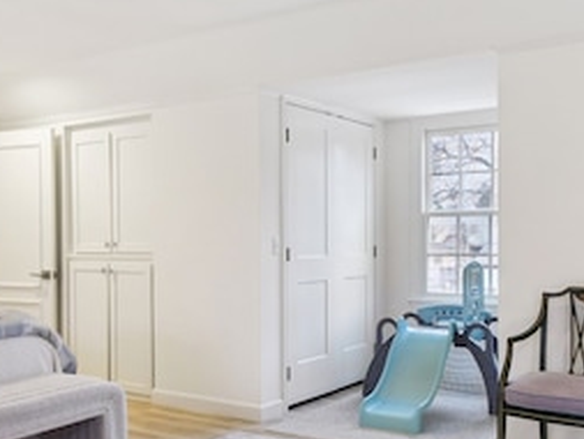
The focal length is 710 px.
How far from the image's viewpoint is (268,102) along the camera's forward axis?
14.0 ft

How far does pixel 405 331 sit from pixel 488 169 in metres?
1.51

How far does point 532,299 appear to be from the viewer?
3349 millimetres

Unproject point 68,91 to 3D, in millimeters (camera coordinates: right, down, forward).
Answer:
(-1569, -899, 5004)

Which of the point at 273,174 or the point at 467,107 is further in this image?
the point at 467,107

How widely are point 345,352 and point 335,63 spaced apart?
216cm

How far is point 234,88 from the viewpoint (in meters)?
4.29

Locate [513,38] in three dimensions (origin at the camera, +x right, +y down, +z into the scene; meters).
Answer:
(1.04, -0.85, 3.34)

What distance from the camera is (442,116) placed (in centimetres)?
535

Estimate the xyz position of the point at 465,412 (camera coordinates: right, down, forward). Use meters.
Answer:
(1.07, 1.19, 4.38)

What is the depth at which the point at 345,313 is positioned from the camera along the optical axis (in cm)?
507

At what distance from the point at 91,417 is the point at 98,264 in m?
1.90

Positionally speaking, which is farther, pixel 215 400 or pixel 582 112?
pixel 215 400

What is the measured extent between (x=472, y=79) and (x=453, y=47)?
71 cm

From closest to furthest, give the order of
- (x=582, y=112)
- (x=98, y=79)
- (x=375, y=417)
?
1. (x=582, y=112)
2. (x=375, y=417)
3. (x=98, y=79)

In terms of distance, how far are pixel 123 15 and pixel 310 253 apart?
1875mm

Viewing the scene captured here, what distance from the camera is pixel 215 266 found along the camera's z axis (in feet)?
14.4

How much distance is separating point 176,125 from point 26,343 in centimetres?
168

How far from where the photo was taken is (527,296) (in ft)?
11.0

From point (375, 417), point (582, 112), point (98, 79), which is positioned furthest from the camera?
point (98, 79)

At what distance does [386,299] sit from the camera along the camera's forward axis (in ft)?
18.4

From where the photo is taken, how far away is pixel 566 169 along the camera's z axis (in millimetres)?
3255

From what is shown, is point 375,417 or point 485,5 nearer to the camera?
point 485,5
